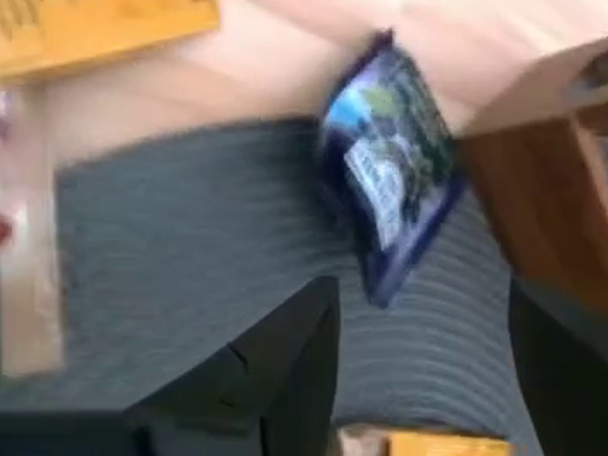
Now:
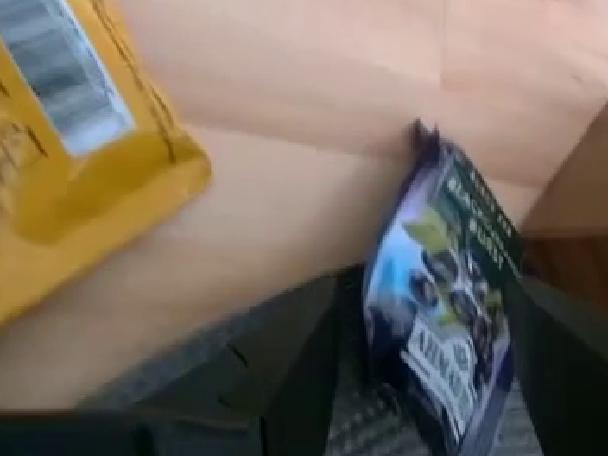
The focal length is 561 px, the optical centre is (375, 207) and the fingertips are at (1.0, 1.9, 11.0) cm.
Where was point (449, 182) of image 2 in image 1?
[398, 75]
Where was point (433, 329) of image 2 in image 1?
[371, 152]
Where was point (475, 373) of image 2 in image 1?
[403, 205]
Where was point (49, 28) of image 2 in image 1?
out of view
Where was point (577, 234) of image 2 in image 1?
[496, 130]
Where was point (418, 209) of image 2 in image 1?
[371, 83]
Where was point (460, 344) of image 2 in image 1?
[391, 173]
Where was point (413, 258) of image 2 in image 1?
[363, 111]
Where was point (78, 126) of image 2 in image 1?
out of view
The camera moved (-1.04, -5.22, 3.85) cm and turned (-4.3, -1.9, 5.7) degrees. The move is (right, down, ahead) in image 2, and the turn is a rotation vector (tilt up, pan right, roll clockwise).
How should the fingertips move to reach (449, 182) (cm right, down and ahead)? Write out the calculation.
Match in image 1: (398, 75)
Lens distortion: small
Corrected for the turn = (398, 75) rotated by (4.3, 1.9, -5.7) degrees = (402, 27)
Shift in y = 27 - 182 = -155 px
Pixels from centre = 27 - 207 = -180 px
Depth = (focal length · move down - pixels from centre · move ahead) / shift = (561 · (-5.22) - (-180) · 3.85) / (-155) = (-2928.42 - (-693)) / (-155) = -2235.42 / (-155) = 14.4 cm
Right of the camera = (x - centre x) · depth / focal length = (449 - 375) · 14.4 / 561 = 1.9 cm
Down from the camera = (y - centre y) · depth / focal length = (182 - 207) · 14.4 / 561 = -0.6 cm
From the fingertips = (right, down, depth) - fingertips = (1.9, -0.6, 14.4) - (1.0, 1.9, 11.0) = (0.9, -2.5, 3.4) cm
Between the fingers? no
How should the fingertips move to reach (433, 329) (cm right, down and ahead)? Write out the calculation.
Match in image 1: (371, 152)
Lens distortion: small
Corrected for the turn = (371, 152) rotated by (4.3, 1.9, -5.7) degrees = (382, 109)
Shift in y = 109 - 329 = -220 px
Pixels from centre = 109 - 207 = -98 px
Depth = (focal length · move down - pixels from centre · move ahead) / shift = (561 · (-5.22) - (-98) · 3.85) / (-220) = (-2928.42 - (-377.3)) / (-220) = -2551.12 / (-220) = 11.6 cm
Right of the camera = (x - centre x) · depth / focal length = (433 - 375) · 11.6 / 561 = 1.2 cm
Down from the camera = (y - centre y) · depth / focal length = (329 - 207) · 11.6 / 561 = 2.5 cm
From the fingertips = (right, down, depth) - fingertips = (1.2, 2.5, 11.6) - (1.0, 1.9, 11.0) = (0.2, 0.6, 0.6) cm
Between the fingers? yes
